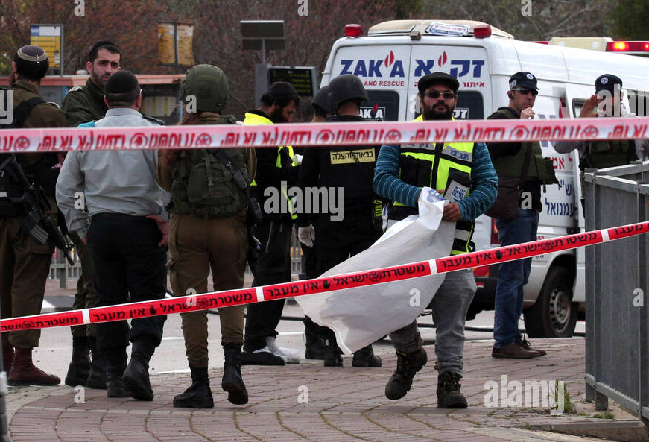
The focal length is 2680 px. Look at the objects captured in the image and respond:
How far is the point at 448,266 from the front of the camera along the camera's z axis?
14809 millimetres

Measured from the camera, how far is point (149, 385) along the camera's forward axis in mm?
16409

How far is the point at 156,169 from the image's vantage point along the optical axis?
15.8 metres

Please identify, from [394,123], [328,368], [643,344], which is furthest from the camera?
[328,368]

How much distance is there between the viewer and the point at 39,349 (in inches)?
941

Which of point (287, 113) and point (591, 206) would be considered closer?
point (591, 206)

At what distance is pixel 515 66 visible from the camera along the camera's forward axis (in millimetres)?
22395

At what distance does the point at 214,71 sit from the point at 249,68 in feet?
184

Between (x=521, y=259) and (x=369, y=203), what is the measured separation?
178 centimetres

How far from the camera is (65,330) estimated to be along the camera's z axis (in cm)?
2771

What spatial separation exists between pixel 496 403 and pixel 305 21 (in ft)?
182

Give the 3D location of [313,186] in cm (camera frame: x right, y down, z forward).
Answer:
(-8, -24, 1874)

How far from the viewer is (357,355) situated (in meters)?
20.0

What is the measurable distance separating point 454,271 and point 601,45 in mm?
11214

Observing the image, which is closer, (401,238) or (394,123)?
(394,123)

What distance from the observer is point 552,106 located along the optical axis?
2346cm

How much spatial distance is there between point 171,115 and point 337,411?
31671mm

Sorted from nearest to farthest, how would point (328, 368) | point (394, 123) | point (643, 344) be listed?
point (394, 123) → point (643, 344) → point (328, 368)

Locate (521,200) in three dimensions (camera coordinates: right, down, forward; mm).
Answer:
(1470, -156, 20013)

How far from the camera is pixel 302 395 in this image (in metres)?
17.1

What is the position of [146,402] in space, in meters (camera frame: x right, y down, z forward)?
(-1.10, 1.12, 16.47)

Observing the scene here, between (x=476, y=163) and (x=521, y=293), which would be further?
(x=521, y=293)

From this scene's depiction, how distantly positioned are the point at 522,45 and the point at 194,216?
7.96 m
